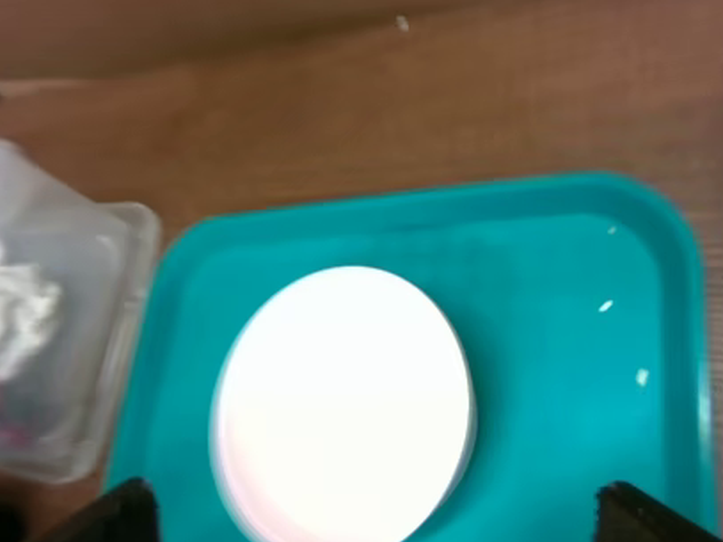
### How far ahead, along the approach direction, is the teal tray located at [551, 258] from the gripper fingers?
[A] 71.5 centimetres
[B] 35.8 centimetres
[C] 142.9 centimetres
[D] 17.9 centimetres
[D]

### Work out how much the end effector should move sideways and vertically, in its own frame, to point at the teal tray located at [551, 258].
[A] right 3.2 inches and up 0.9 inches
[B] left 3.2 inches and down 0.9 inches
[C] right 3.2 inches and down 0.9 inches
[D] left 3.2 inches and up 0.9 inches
[C]

